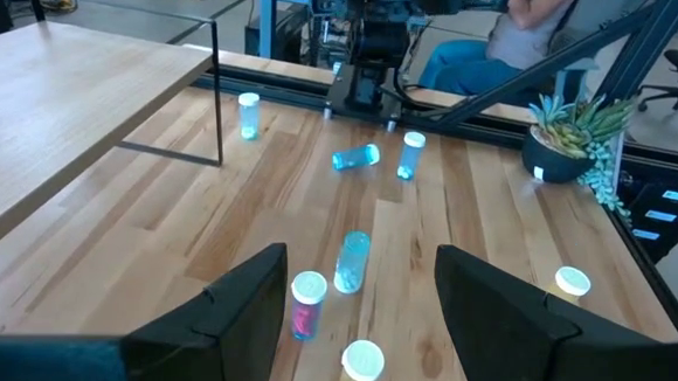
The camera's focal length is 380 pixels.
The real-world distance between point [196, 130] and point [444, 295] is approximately 0.517 m.
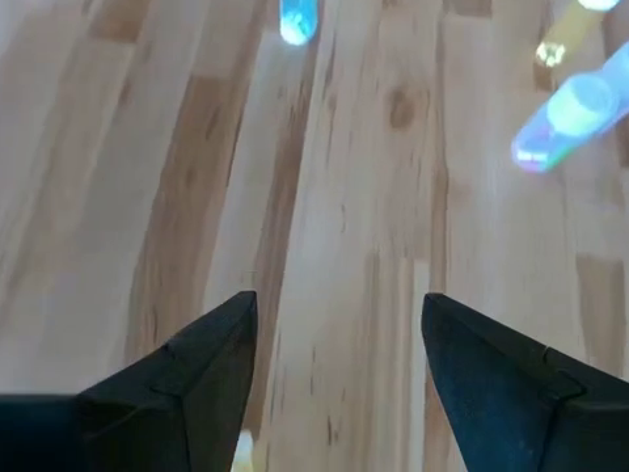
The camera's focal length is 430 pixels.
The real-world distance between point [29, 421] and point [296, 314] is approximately 0.212 m.
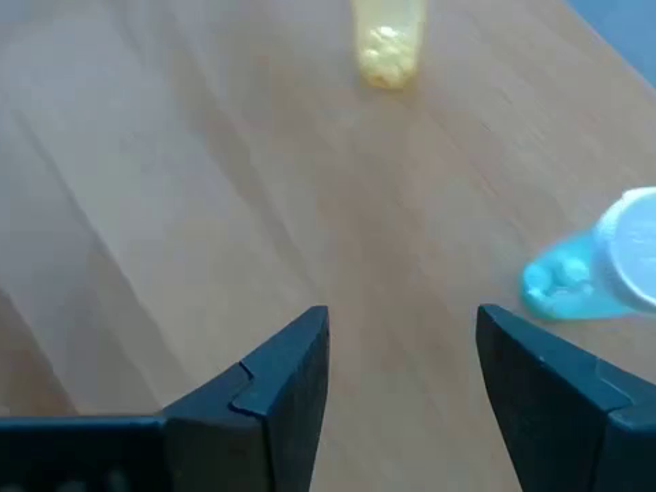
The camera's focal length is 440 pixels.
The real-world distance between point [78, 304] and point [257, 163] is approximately 0.215 m.
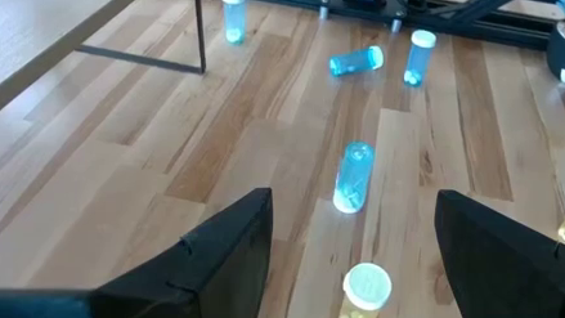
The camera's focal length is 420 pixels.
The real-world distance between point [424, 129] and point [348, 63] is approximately 0.122 m.
